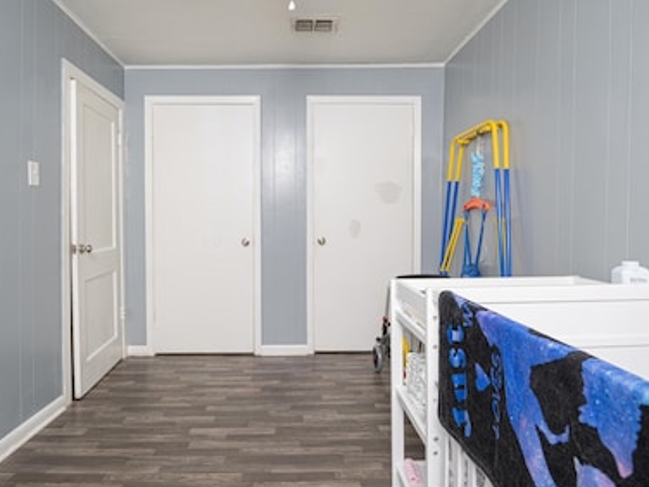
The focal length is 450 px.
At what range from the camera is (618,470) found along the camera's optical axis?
0.60 metres

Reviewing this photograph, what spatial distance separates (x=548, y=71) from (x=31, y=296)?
264cm

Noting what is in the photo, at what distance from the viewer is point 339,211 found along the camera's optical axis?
3474mm

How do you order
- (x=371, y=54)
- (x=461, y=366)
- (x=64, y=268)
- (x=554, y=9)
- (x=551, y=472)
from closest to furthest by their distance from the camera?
(x=551, y=472), (x=461, y=366), (x=554, y=9), (x=64, y=268), (x=371, y=54)

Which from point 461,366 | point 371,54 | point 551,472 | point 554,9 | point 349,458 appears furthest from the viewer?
point 371,54

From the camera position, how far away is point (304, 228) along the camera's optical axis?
3493 millimetres

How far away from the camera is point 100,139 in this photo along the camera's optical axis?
3041mm

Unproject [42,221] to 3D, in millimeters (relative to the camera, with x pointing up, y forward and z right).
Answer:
(126, 2399, -1444)

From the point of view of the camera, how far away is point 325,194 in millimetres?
3462

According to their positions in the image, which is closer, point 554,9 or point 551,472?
point 551,472

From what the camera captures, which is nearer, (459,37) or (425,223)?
(459,37)

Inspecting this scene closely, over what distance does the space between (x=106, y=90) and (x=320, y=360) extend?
243 cm

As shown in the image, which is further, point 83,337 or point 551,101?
point 83,337

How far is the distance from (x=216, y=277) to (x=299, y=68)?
173 cm

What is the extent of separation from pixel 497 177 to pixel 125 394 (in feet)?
8.19

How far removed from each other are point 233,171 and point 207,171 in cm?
20

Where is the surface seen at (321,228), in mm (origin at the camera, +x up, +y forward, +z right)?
(130, 3490, -8)

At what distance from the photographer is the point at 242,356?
3.56m

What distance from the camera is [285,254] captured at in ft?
11.6

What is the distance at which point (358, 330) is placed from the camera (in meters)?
3.56

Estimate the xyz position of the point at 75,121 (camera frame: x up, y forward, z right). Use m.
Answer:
(0.72, 2.64, -1.44)

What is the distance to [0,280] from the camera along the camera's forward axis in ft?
6.88

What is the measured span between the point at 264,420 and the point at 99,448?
0.77m
